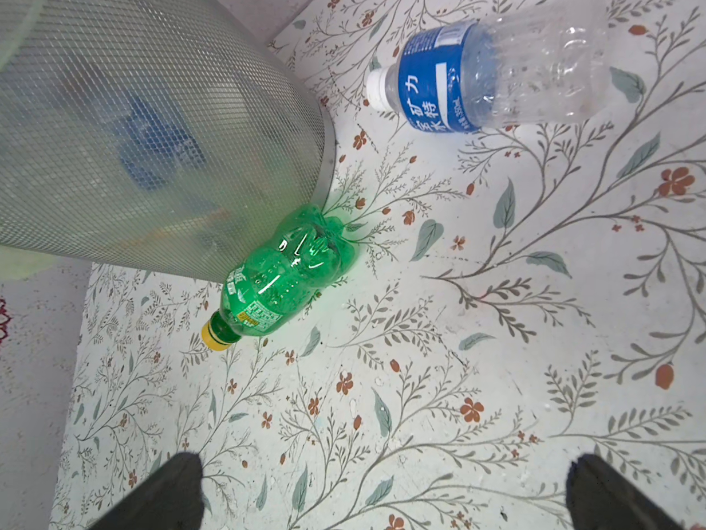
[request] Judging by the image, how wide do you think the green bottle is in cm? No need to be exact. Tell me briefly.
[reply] Something like 6 cm.
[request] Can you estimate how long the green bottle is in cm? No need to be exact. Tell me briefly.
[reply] Looks like 15 cm.
